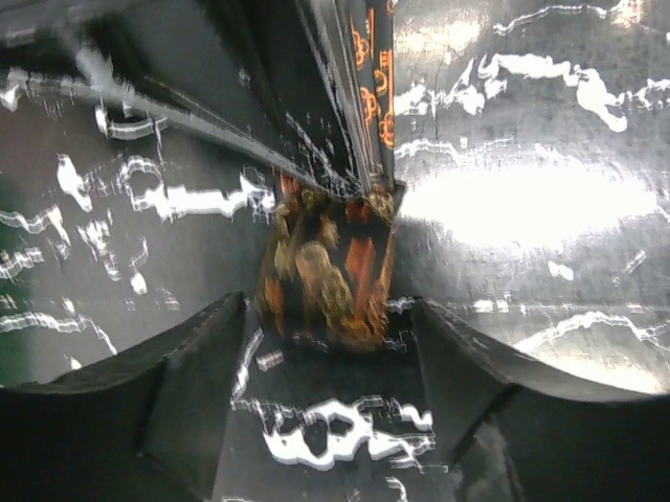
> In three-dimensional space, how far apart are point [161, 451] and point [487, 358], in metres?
0.07
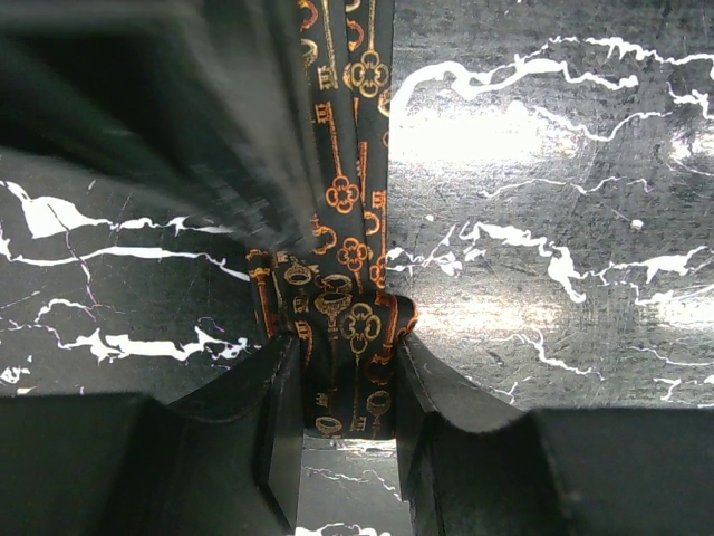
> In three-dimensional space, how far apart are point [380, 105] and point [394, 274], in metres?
0.06
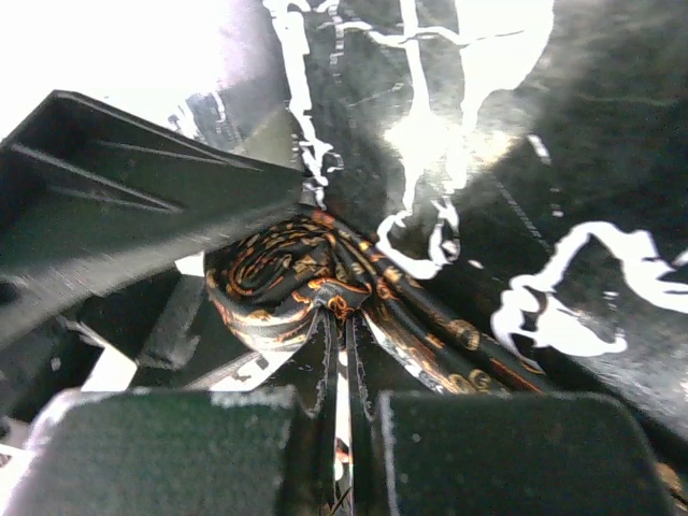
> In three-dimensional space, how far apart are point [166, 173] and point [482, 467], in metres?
0.12
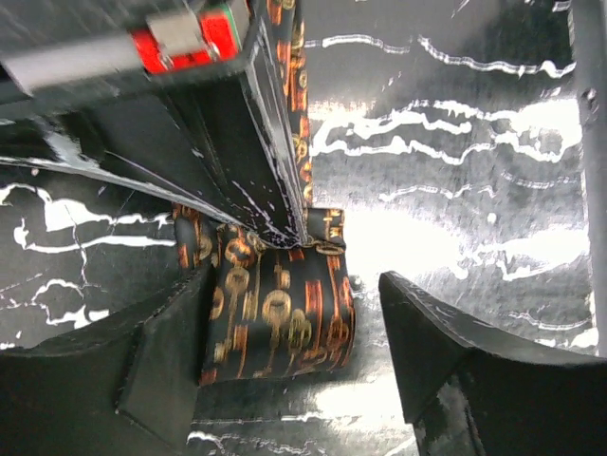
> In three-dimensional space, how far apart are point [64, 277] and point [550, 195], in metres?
0.24
